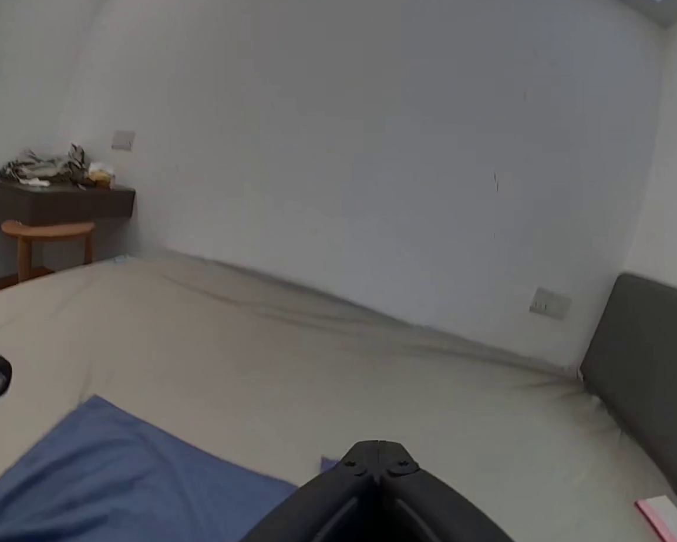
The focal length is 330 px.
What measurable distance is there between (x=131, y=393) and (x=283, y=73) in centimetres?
129.4

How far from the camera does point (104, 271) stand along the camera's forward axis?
1034 mm

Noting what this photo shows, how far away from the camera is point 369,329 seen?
44.04 inches

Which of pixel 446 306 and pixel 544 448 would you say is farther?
pixel 446 306

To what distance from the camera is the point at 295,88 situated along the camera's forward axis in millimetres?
1262

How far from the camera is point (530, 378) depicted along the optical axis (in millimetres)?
1010

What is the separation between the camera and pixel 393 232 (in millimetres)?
1270

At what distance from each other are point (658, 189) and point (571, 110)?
0.500 metres

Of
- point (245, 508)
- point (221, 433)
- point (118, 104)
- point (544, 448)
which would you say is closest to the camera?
point (245, 508)

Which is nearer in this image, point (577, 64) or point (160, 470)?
point (160, 470)

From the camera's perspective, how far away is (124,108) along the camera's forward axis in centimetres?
144.1

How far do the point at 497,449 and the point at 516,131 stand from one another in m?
1.130

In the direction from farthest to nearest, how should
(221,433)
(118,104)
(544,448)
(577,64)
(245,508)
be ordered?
1. (118,104)
2. (577,64)
3. (544,448)
4. (221,433)
5. (245,508)

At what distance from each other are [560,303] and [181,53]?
6.899 ft

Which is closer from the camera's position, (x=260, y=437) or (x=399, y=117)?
(x=260, y=437)

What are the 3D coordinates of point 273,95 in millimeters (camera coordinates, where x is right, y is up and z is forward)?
(-287, 741, 1284)

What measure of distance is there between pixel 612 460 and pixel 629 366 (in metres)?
0.422

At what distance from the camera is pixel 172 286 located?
1077mm

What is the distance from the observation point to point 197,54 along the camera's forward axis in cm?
132.3

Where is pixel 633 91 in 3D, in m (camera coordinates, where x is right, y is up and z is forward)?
(1.247, 0.851, 0.936)

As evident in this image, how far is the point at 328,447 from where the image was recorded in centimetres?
53.3

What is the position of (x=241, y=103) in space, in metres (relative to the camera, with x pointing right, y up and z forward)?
(-0.438, 0.730, 1.318)

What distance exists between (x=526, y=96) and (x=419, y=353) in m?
1.087
